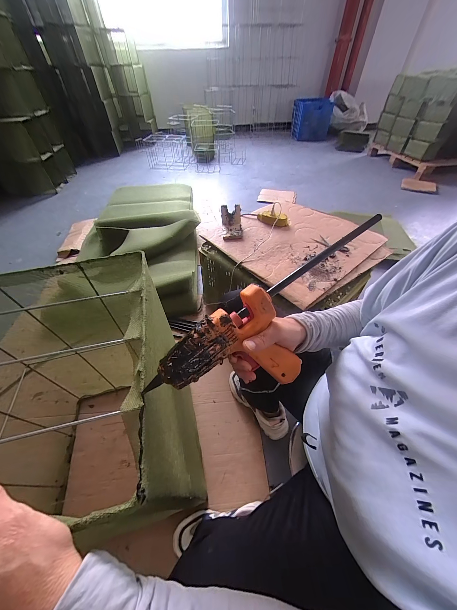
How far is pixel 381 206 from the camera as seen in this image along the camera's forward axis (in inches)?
70.44

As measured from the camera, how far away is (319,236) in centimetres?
87.0

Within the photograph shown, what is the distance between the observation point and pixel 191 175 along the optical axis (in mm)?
2322

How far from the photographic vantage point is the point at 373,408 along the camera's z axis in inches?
9.28

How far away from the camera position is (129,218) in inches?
53.79

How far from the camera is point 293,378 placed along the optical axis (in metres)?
0.32

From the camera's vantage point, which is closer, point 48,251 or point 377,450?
point 377,450

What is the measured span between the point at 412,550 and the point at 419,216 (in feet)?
7.03

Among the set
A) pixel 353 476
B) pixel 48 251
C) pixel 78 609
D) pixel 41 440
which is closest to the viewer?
pixel 78 609

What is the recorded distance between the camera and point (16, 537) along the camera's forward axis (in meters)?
0.16

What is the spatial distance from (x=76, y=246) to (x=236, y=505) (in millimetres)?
1632

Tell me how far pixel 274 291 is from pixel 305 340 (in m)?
0.10

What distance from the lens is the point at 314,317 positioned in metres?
0.33

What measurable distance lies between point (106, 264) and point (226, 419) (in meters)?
0.62

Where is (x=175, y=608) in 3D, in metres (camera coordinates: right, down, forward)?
(-0.042, 0.242, 0.171)

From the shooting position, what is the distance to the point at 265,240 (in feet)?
2.81

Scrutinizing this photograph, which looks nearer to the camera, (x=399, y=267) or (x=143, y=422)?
(x=143, y=422)

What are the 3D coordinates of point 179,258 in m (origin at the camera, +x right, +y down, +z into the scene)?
(-0.288, -0.273, 1.248)

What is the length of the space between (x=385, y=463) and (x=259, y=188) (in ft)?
7.37

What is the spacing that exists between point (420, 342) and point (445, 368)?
0.03 meters

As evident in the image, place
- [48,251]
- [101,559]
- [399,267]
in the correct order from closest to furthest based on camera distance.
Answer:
[101,559] → [399,267] → [48,251]

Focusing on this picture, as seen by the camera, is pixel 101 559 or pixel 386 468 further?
pixel 386 468

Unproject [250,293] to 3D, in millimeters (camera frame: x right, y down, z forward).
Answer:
(26, -14, 259)
